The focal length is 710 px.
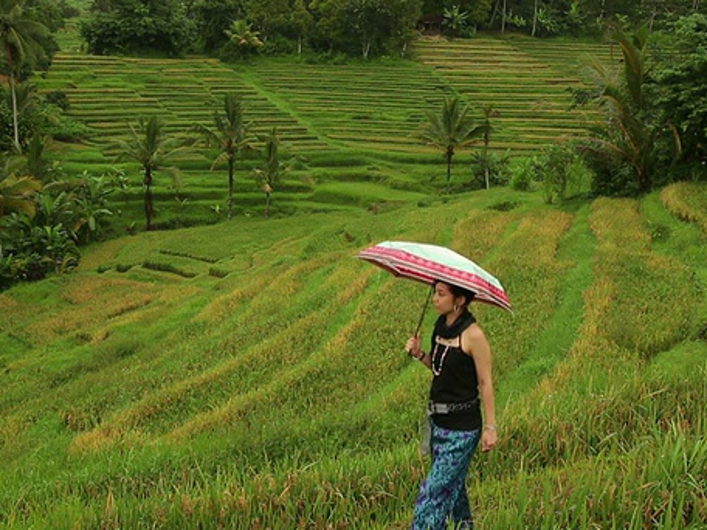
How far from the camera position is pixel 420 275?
3.35 metres

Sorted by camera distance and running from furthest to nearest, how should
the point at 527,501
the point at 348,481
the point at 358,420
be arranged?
the point at 358,420 > the point at 348,481 > the point at 527,501

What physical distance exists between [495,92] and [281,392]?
37765 millimetres

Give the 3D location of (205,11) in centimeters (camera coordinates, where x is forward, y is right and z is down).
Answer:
(4900, -1029, -1761)

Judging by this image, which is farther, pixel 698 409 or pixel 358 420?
pixel 358 420

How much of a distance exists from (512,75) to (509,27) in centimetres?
1413

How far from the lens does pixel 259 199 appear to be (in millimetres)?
27526

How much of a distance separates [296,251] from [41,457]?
12.0 metres

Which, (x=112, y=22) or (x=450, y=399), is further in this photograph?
(x=112, y=22)

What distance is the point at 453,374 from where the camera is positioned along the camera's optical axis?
3.37m

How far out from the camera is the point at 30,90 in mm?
27970

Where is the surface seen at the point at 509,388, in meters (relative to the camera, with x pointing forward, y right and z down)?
(6.66, 1.45, 1.15)

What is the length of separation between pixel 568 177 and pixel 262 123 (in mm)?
21131

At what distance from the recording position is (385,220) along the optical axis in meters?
19.9

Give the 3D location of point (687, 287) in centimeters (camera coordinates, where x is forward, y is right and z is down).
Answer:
(873, 405, 27)

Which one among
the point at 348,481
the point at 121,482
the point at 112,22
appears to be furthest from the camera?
the point at 112,22

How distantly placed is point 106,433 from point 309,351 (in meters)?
2.85

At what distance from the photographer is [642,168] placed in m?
14.4

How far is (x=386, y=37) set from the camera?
1924 inches

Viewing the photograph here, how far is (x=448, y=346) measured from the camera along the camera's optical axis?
133 inches

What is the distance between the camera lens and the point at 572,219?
13.9 meters

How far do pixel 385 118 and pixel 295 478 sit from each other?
34968 millimetres

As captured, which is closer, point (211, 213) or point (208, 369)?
point (208, 369)
